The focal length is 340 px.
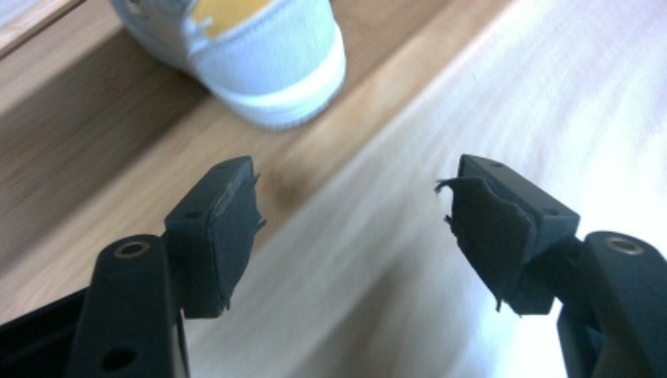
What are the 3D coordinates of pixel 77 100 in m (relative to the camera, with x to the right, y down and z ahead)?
(-0.148, -0.052, 0.196)

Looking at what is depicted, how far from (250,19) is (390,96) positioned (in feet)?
0.250

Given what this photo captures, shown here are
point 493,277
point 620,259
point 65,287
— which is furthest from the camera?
point 65,287

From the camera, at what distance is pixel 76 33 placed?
0.217 meters

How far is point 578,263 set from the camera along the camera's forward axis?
0.071 m

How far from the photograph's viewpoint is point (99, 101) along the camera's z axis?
0.634ft

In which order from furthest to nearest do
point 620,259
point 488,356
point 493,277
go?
1. point 488,356
2. point 493,277
3. point 620,259

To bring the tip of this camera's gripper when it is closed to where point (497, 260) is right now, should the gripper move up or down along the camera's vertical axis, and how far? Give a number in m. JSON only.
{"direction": "down", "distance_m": 0.023}

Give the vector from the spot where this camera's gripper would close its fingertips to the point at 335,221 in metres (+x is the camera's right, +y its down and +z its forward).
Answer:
(-0.004, 0.019, 0.042)

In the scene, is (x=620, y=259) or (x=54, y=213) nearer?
(x=620, y=259)

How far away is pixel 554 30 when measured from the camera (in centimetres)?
17.1

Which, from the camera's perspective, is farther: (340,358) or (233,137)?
(233,137)

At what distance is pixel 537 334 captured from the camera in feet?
0.404

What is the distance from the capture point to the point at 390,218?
0.482ft

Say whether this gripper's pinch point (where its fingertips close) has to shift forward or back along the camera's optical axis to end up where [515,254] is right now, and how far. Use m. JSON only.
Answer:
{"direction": "back", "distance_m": 0.028}

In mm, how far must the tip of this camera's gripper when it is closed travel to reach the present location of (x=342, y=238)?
46

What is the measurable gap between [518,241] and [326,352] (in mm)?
85

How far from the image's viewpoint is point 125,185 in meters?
0.170

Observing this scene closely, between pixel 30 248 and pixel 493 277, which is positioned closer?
pixel 493 277

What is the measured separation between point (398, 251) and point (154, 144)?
0.135 m

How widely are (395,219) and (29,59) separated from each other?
9.76 inches

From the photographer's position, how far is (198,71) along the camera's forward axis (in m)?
0.148

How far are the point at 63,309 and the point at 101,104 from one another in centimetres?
16.7

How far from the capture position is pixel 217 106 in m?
0.181

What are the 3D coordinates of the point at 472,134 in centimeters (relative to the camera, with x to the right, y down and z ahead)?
(6.4, -2.5, 15.6)

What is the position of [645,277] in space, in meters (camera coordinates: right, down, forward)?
(0.056, 0.016, 0.061)

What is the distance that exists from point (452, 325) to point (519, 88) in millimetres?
113
